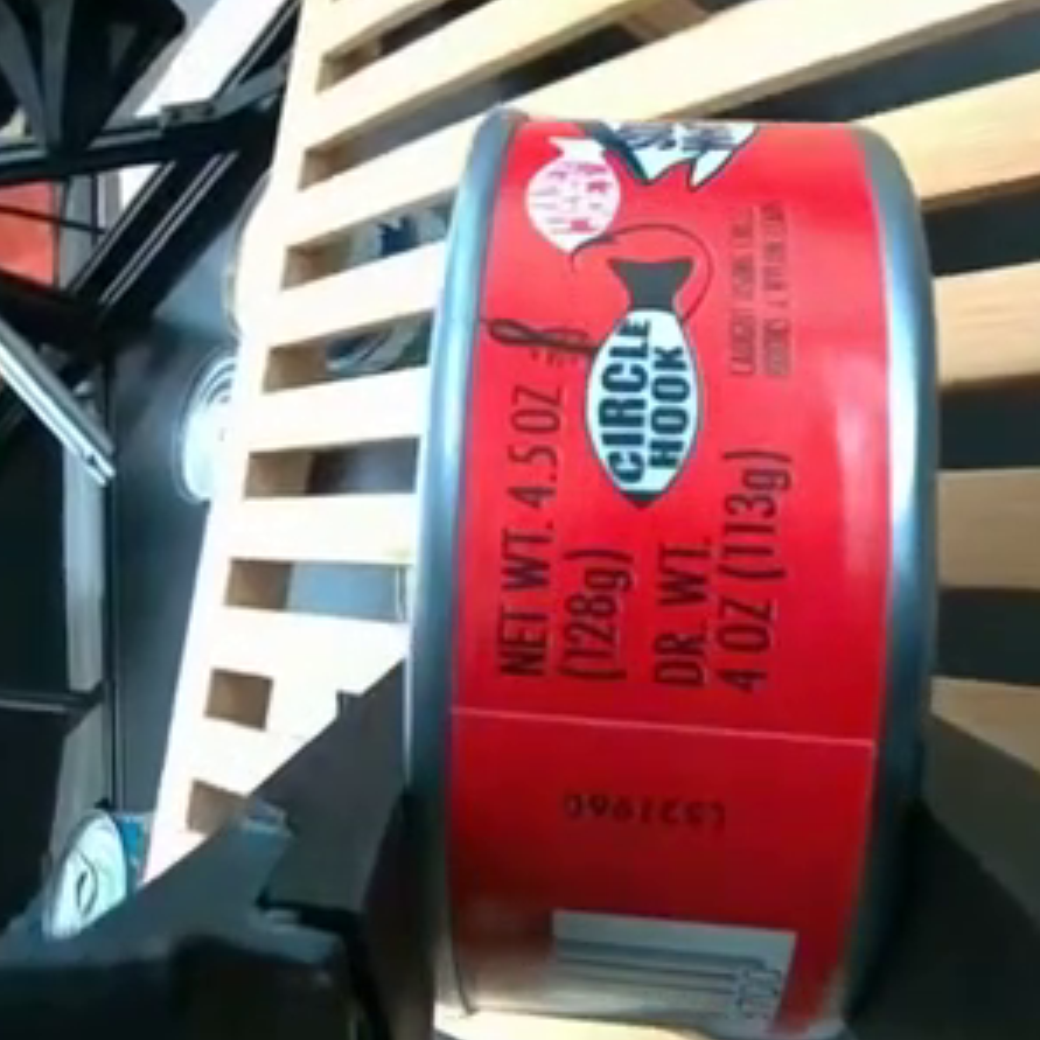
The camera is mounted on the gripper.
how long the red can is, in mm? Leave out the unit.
73
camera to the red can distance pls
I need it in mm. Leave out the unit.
78
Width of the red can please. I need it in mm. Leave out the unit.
36
